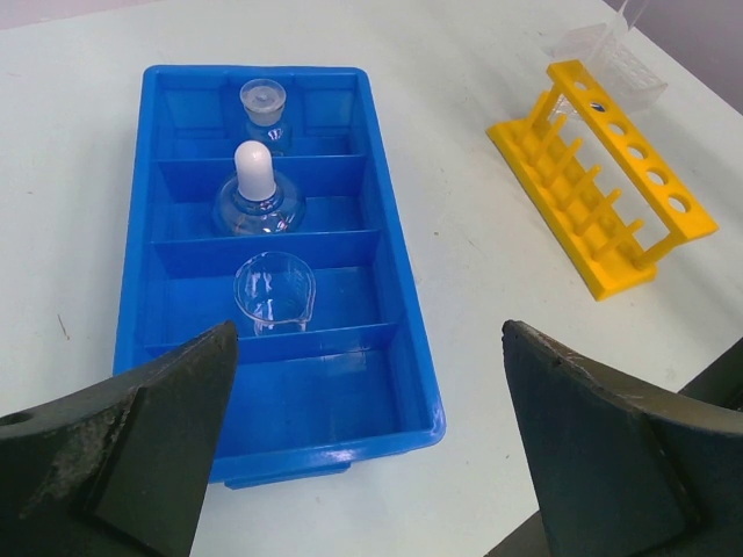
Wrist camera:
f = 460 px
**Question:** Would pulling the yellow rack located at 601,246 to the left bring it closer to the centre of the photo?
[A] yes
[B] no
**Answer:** A

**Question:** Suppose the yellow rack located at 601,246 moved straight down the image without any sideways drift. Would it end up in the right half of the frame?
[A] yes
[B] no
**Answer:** A

